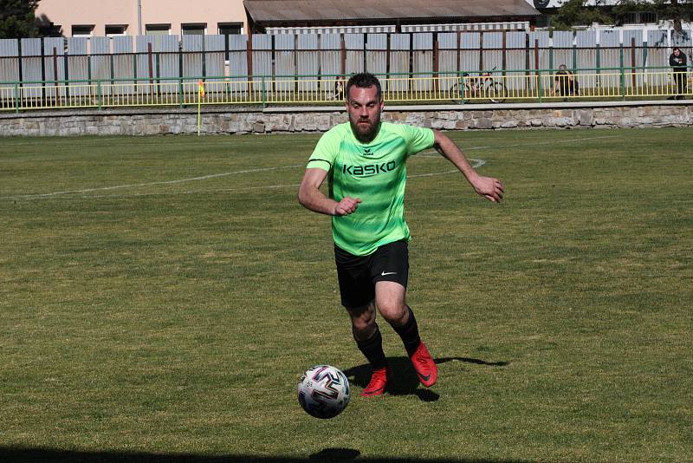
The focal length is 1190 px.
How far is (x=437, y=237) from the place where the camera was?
15047 millimetres

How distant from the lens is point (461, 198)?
750 inches

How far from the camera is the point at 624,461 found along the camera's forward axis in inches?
236

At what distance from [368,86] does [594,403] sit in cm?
234

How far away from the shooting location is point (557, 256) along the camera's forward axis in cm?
1320

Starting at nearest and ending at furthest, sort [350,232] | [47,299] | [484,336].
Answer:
[350,232] < [484,336] < [47,299]

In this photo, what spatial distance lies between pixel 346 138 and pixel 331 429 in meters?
1.80

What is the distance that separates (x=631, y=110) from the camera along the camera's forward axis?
37.7 m

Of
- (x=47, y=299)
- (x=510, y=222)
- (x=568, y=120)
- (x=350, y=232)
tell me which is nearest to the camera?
(x=350, y=232)

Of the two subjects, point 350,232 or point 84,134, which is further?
point 84,134

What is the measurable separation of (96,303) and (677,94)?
30438 millimetres

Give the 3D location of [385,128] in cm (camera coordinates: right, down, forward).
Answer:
(25, -65, 747)

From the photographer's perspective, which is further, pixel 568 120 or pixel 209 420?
pixel 568 120

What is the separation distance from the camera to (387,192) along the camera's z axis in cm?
740

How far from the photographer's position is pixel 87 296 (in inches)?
454

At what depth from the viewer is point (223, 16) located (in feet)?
222

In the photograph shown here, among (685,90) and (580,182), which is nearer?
(580,182)

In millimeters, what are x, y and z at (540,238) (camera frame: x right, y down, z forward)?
(2383, 90, 14523)

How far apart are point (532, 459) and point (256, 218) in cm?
1160

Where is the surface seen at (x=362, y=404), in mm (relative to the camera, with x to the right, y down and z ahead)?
(100, 1077, 7383)

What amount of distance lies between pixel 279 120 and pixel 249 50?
36.0 feet

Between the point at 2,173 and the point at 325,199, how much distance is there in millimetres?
19675

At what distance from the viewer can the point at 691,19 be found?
65000 millimetres
